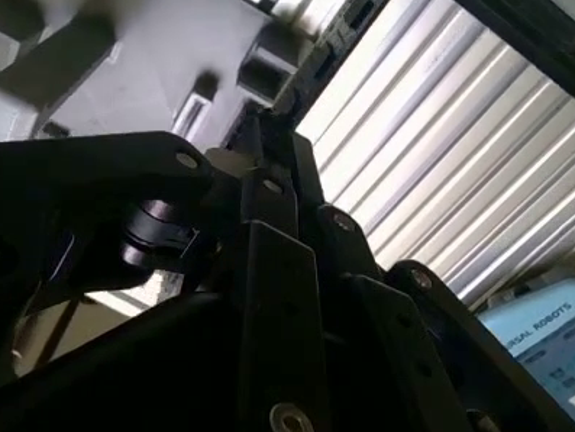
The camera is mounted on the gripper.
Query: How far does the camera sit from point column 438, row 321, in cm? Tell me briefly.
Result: The distance between the lens and point column 438, row 321 is 11.2 cm.
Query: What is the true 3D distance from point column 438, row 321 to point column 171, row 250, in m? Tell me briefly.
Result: Point column 438, row 321 and point column 171, row 250 are 0.052 m apart.
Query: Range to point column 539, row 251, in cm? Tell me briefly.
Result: Measured from the camera, point column 539, row 251 is 44.8 cm away.
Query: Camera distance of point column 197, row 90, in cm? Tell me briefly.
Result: Point column 197, row 90 sits 35.5 cm from the camera.
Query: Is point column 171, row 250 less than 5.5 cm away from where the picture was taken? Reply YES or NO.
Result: NO
